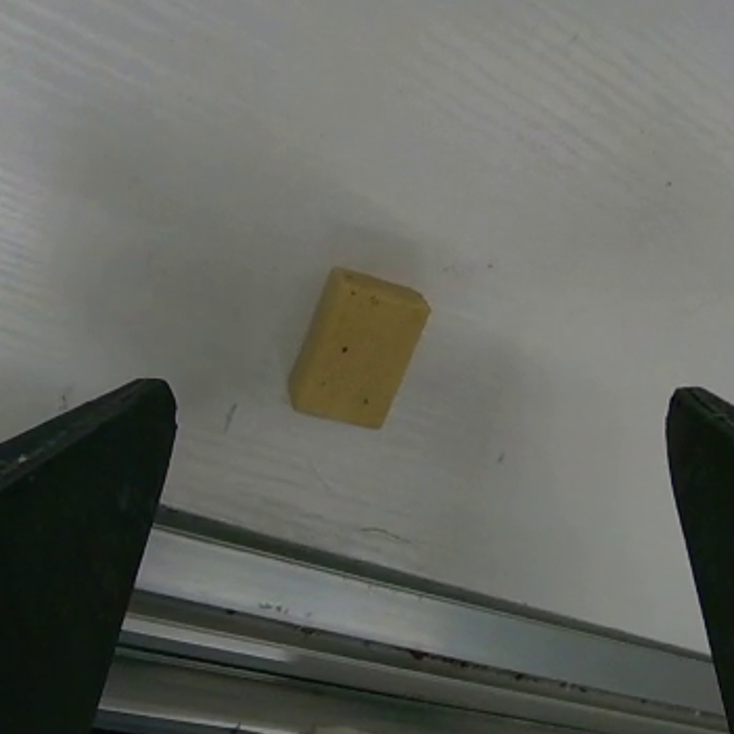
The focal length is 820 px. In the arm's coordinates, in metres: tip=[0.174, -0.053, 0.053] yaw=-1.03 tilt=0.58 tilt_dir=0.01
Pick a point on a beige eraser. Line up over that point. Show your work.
Beige eraser: at (367, 323)
Spot straight below the gripper: (372, 326)
Offset right in the picture ≈ -0.002 m
Offset up in the picture ≈ 0.001 m
Picture right, in the arm's axes = (cos(yaw), sin(yaw)) = (cos(-1.03), sin(-1.03)) = (0.515, -0.857)
Picture up, in the arm's axes = (-sin(yaw), cos(yaw)) = (0.857, 0.515)
Move = offset right × picture right + offset up × picture up = -0.002 × (0.515, -0.857) + 0.001 × (0.857, 0.515) = (0.000, 0.002) m
Target = tip + move = (0.174, -0.053) + (0.000, 0.002) = (0.174, -0.051) m
Distance to move = √(0.000² + 0.002²) = 0.002 m
Lined up to begin with (within 0.02 m)? 0.002 < 0.02, so yes
